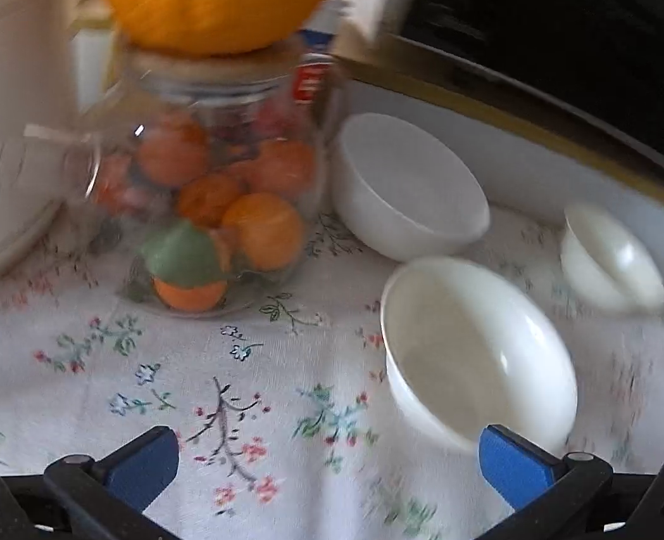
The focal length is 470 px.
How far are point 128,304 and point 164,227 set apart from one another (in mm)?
47

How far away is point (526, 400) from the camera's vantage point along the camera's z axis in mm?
231

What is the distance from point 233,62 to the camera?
16.2cm

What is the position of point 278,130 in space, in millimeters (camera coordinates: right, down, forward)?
(-25, -66, 215)

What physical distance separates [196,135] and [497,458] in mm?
162

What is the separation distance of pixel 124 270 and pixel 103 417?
0.084 meters

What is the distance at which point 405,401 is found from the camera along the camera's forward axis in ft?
0.637

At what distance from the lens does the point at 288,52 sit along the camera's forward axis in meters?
0.182

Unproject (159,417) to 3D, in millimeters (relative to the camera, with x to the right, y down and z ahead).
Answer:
(-74, 62, 184)

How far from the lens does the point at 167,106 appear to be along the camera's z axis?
0.566 ft

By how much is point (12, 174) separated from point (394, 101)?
283 millimetres

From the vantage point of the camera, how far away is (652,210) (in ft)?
1.324

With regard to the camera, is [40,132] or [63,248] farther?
[63,248]

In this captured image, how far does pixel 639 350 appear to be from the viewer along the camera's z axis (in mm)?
324

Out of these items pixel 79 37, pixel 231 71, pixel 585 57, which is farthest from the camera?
pixel 79 37

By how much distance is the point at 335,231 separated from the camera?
0.298 m

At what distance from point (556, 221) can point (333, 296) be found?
280mm

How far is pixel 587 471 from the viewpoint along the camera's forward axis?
82 millimetres

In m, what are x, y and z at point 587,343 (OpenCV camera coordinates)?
(0.188, 0.050, 0.307)

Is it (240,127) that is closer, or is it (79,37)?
(240,127)

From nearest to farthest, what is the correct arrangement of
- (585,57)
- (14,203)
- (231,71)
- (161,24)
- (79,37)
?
1. (161,24)
2. (231,71)
3. (14,203)
4. (585,57)
5. (79,37)

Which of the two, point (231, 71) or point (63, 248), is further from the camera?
point (63, 248)

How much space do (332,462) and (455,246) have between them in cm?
14.1
